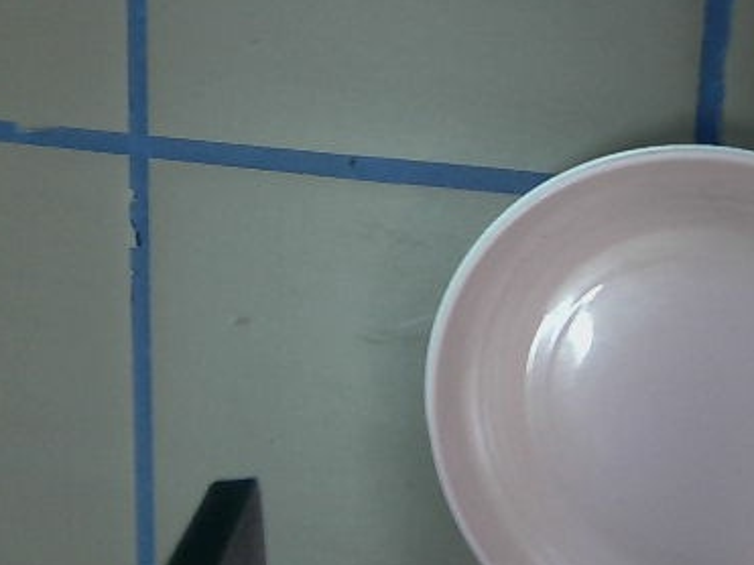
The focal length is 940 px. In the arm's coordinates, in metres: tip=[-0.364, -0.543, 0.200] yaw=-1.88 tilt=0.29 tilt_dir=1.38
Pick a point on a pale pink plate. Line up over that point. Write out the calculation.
Pale pink plate: at (683, 336)
Where the gripper would land: (655, 239)
Gap right in the picture ≈ 0.012 m
Gap up in the picture ≈ -0.037 m
Picture right, in the arm's axes = (cos(yaw), sin(yaw)) = (cos(-1.88), sin(-1.88)) = (-0.304, -0.953)
Picture up, in the arm's axes = (-sin(yaw), cos(yaw)) = (0.953, -0.304)
Move = gap right · picture right + gap up · picture up = 0.012 · (-0.304, -0.953) + (-0.037) · (0.953, -0.304) = (-0.039, 0.000) m
Target = tip + move = (-0.364, -0.543) + (-0.039, 0.000) = (-0.403, -0.543) m
Distance to move = √((-0.039)² + 0.000²) = 0.039 m
Already lined up (within 0.02 m)? 0.039 ≥ 0.02, so no
